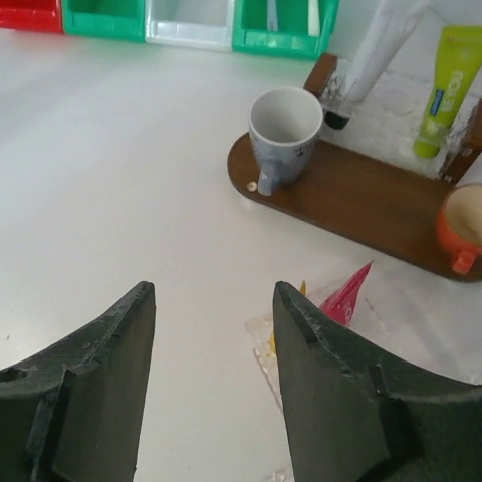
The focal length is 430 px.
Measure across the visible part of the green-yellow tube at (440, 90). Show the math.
True size ≈ 14.0 cm
Endpoints: (412, 148), (473, 26)
Size in the image = √((473 - 412)² + (148 - 26)²) = 136 px
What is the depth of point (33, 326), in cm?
45.7
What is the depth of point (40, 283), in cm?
47.7
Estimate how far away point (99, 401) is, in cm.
7.6
